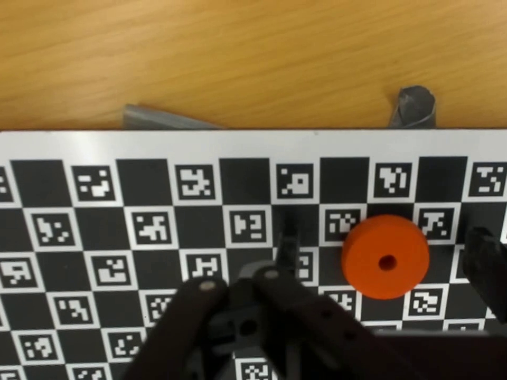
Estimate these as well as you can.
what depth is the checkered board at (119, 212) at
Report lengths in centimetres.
16.0 centimetres.

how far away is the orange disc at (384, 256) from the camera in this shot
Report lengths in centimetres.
16.6 centimetres.

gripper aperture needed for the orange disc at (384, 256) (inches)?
1.4 inches.

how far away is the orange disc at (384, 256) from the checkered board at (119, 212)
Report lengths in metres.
0.112 metres.

